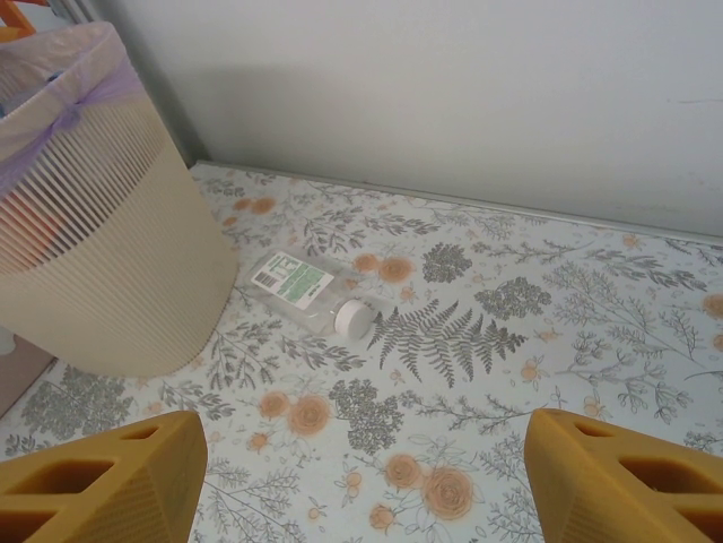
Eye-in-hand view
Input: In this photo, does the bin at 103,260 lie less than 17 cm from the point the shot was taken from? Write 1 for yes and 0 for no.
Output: 0
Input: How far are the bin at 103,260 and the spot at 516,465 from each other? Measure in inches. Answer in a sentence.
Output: The vector from the bin at 103,260 to the spot at 516,465 has a length of 15.6 in.
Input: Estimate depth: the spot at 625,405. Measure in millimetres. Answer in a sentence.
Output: The estimated depth of the spot at 625,405 from the camera is 367 mm.
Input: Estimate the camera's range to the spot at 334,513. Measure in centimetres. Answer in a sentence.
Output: Seen from the camera, the spot at 334,513 lies at a depth of 36.7 cm.
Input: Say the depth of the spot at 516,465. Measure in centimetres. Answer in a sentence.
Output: The distance between the lens and the spot at 516,465 is 35.8 cm.
